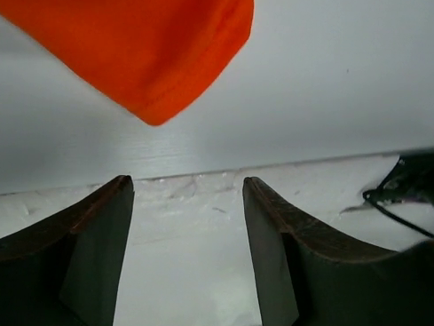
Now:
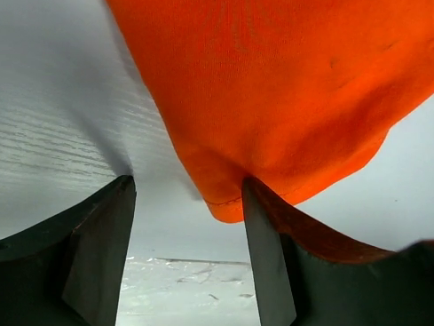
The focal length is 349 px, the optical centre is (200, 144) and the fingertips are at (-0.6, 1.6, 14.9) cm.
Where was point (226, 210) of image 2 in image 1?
[151, 114]
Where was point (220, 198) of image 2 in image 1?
[137, 102]
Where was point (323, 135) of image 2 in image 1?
[180, 17]
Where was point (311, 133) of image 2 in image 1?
[171, 21]
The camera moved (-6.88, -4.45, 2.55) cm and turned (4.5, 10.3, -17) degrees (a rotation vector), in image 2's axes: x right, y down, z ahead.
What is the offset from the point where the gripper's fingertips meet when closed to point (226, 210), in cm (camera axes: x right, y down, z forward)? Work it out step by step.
In image 1: (151, 114)
Lens distortion: small
Corrected for the turn = (151, 114) rotated by (-4.5, -10.3, 17) degrees = (93, 118)
Parallax in x = 93 − 226 = -133 px
Pixels from centre = 93 − 200 = -107 px
Depth = (focal length × move right − pixels from centre × move ahead) ÷ parallax = (349 × (-6.88) − (-107) × 2.55) ÷ (-133) = (-2401.12 − (-272.85)) ÷ (-133) = -2128.27 ÷ (-133) = 16.0 cm
Right of the camera = (x − centre x) × depth ÷ focal length = (226 − 200) × 16.0 ÷ 349 = 1.2 cm
Down from the camera = (y − centre y) × depth ÷ focal length = (210 − 144) × 16.0 ÷ 349 = 3.0 cm
From the fingertips = (right, down, depth) − fingertips = (1.2, 3.0, 16.0) − (-0.6, 1.6, 14.9) = (1.8, 1.4, 1.1) cm
Between the fingers? maybe
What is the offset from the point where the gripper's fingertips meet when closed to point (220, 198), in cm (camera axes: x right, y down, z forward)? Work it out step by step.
In image 1: (137, 102)
Lens distortion: small
Corrected for the turn = (137, 102) rotated by (-4.5, -10.3, 17) degrees = (83, 101)
Parallax in x = 83 − 220 = -137 px
Pixels from centre = 83 − 200 = -117 px
Depth = (focal length × move right − pixels from centre × move ahead) ÷ parallax = (349 × (-6.88) − (-117) × 2.55) ÷ (-137) = (-2401.12 − (-298.35)) ÷ (-137) = -2102.77 ÷ (-137) = 15.3 cm
Right of the camera = (x − centre x) × depth ÷ focal length = (220 − 200) × 15.3 ÷ 349 = 0.9 cm
Down from the camera = (y − centre y) × depth ÷ focal length = (198 − 144) × 15.3 ÷ 349 = 2.4 cm
From the fingertips = (right, down, depth) − fingertips = (0.9, 2.4, 15.3) − (-0.6, 1.6, 14.9) = (1.5, 0.8, 0.4) cm
Between the fingers? yes
